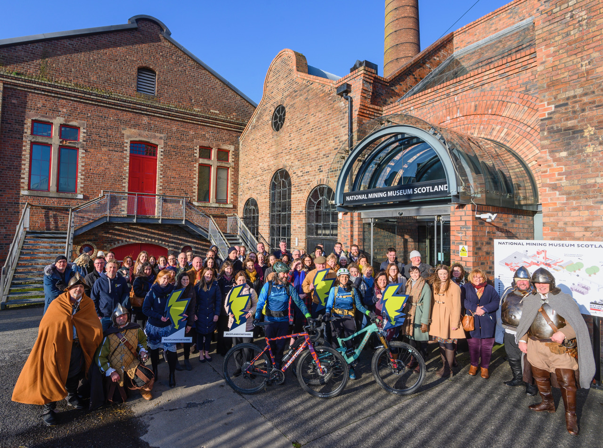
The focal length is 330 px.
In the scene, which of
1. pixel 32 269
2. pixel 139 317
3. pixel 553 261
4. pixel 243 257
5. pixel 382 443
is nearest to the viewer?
pixel 382 443

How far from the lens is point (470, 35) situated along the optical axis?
39.6 ft

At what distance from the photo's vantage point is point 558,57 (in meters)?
5.67

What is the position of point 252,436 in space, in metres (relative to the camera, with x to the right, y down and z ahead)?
(-0.51, 2.22, 3.49)

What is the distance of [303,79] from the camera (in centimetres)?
1175

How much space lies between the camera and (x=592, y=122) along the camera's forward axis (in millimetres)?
5246

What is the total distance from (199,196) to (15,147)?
678 centimetres

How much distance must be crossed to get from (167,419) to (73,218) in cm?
1060

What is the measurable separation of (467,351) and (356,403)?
3.06m

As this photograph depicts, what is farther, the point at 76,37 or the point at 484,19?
the point at 76,37

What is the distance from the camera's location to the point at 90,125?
1344 centimetres

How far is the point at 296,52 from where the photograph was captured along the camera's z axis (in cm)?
1229

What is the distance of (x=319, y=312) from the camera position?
5.75m

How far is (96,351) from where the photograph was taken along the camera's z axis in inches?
157

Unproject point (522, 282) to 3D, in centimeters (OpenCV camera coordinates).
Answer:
(299, 79, 451)

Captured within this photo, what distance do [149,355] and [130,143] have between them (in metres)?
11.9

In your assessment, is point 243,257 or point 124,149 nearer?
point 243,257

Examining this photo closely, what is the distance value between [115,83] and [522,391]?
55.2 ft

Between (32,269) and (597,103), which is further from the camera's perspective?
(32,269)

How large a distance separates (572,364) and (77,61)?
1753 centimetres

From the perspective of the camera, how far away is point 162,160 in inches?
581

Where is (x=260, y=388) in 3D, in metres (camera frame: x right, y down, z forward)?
(-0.55, 2.19, 4.43)

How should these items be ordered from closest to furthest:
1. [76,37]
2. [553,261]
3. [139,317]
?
1. [553,261]
2. [139,317]
3. [76,37]
